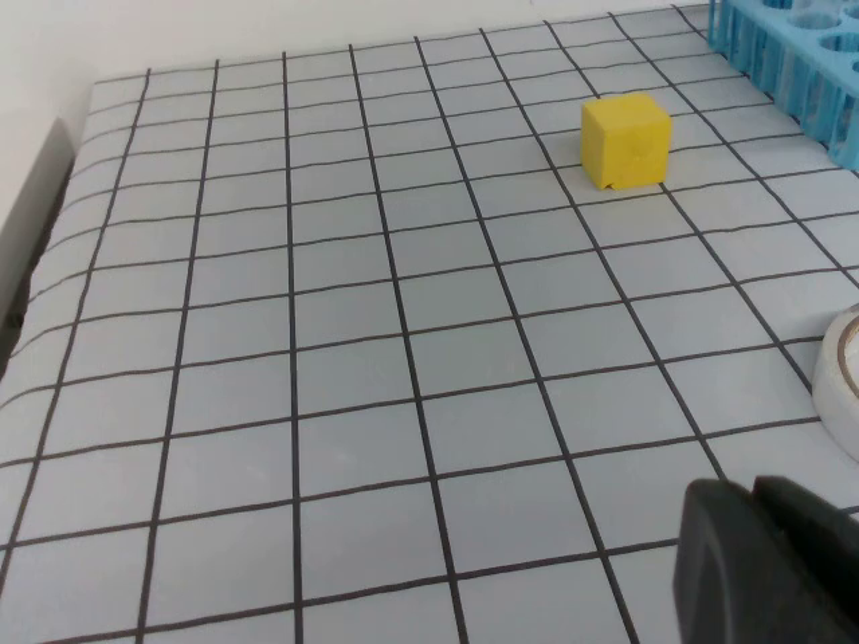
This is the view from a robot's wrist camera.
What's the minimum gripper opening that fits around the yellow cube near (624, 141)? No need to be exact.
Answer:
about 5 cm
